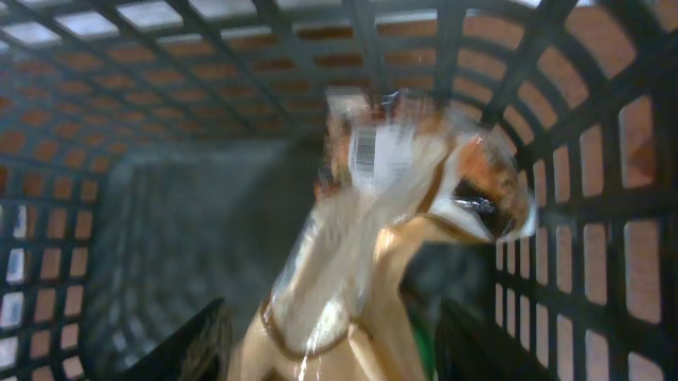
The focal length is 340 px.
estimated depth of point column 275, row 227: 296 millimetres
estimated depth of point column 217, row 350: 75 millimetres
estimated depth of point column 90, row 219: 326 millimetres
estimated depth of point column 237, row 276: 301 millimetres
estimated depth of point column 243, row 298: 297 millimetres
